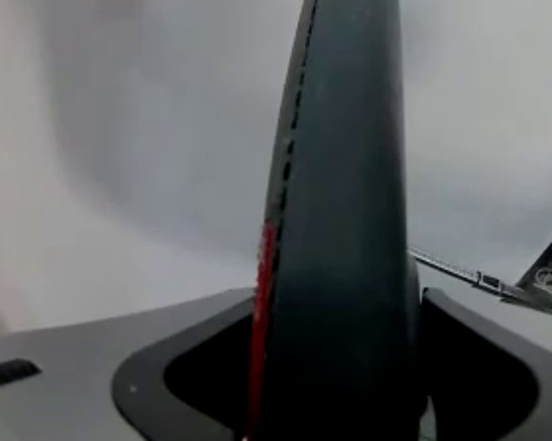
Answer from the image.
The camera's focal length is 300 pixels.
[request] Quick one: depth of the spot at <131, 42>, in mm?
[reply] approx. 433 mm
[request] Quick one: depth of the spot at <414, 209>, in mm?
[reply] approx. 623 mm
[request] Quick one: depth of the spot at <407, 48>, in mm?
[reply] approx. 398 mm
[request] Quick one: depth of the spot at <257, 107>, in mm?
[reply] approx. 493 mm
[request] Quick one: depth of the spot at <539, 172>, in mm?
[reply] approx. 536 mm
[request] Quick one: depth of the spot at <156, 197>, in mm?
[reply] approx. 638 mm
